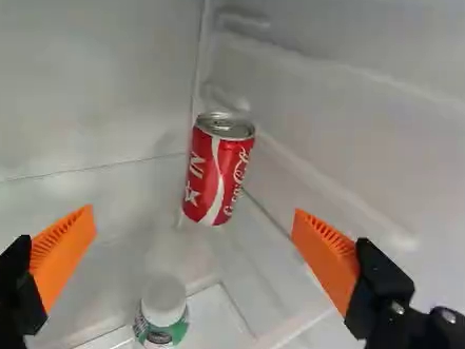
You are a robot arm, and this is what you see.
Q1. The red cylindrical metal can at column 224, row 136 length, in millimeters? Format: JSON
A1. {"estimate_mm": 107}

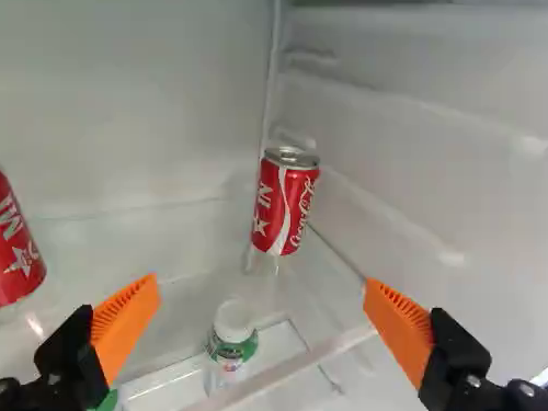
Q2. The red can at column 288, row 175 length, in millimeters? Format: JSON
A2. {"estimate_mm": 108}

